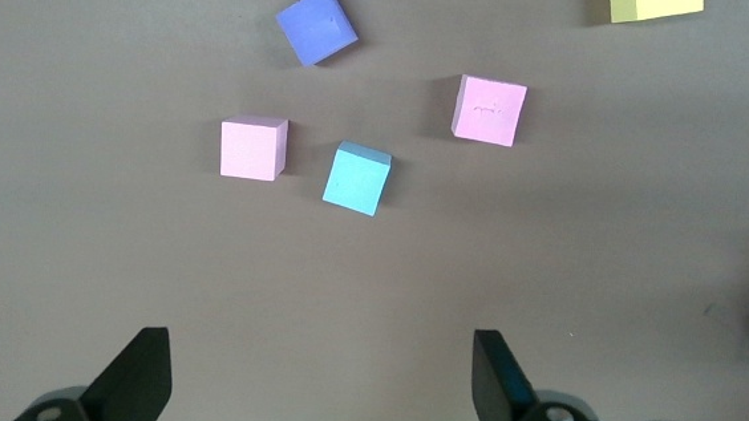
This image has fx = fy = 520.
- Sweeping a sheet leftward across the whole view, which ends up covered first: the small pink matte foam cube located at [489, 105] or the purple block located at [318, 29]?
- The small pink matte foam cube.
- If I crop a thin strip at a time from the right side, which of the purple block located at [318, 29] or the small pink matte foam cube located at [489, 105] stays in the picture longer?
- The purple block.
- A graduated filter darkens the photo progressively toward its bottom edge. Which of the purple block located at [318, 29] or the small pink matte foam cube located at [489, 105] gets darkened more?
- The small pink matte foam cube.
